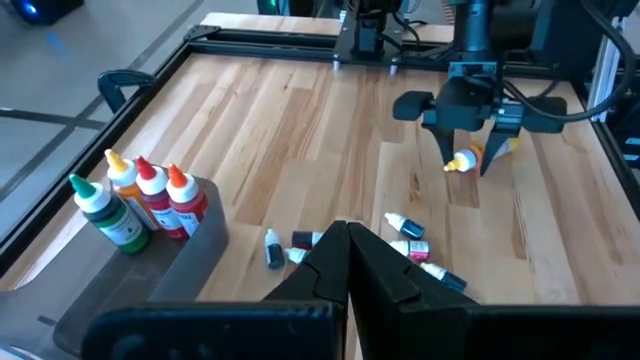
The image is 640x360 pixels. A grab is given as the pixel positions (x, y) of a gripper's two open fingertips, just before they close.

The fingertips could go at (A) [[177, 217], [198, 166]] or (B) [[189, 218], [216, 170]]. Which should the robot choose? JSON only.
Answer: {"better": "A", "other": "misses"}

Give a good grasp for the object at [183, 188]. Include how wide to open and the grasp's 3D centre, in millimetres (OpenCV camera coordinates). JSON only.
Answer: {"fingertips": [[174, 255], [231, 242]], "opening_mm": 56, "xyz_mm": [-120, 67, 326]}

